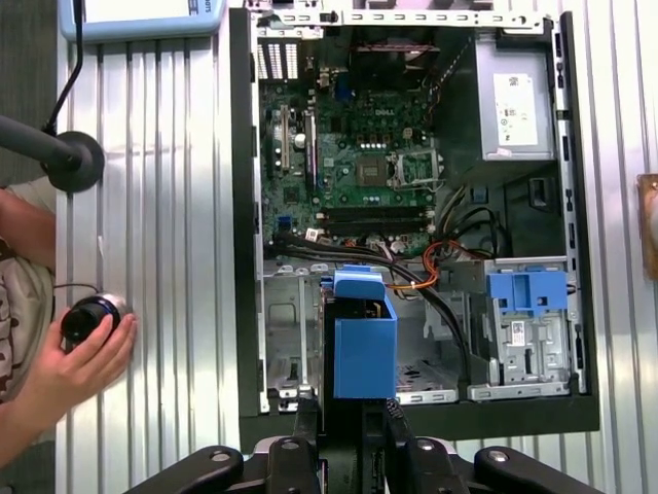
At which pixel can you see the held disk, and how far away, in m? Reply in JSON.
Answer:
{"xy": [362, 345], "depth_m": 0.124}

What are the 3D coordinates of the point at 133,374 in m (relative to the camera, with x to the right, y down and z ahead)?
(-0.266, 0.166, 0.547)

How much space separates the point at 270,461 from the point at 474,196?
540 mm

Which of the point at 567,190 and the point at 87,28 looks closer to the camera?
the point at 567,190

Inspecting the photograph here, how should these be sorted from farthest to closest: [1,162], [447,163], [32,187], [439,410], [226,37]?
[1,162], [32,187], [226,37], [447,163], [439,410]

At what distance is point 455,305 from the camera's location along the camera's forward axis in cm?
49.4

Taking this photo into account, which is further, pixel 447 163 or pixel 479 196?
pixel 479 196

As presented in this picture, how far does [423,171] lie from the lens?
564mm

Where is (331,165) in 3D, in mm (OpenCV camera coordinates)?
(3, -119, 560)

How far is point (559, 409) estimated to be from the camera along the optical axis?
40.4 cm

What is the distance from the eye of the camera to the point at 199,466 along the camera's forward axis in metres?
0.10

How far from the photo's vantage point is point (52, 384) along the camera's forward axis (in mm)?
482

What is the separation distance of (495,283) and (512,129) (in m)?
0.17

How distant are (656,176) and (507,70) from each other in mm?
342

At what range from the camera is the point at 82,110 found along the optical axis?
56.2 centimetres

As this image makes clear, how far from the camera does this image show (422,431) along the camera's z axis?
15.67 inches

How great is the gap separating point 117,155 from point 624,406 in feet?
2.63

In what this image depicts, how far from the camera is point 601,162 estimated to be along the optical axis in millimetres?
598
